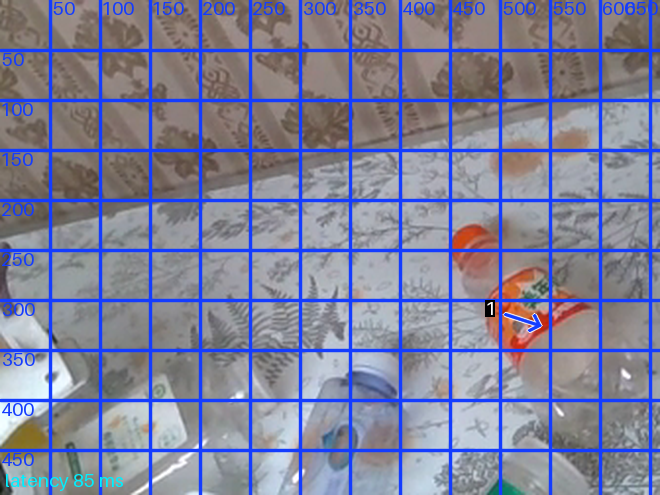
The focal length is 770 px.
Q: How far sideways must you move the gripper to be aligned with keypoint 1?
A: 5.3 in to the right.
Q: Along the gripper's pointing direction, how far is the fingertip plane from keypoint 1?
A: 10.8 in.
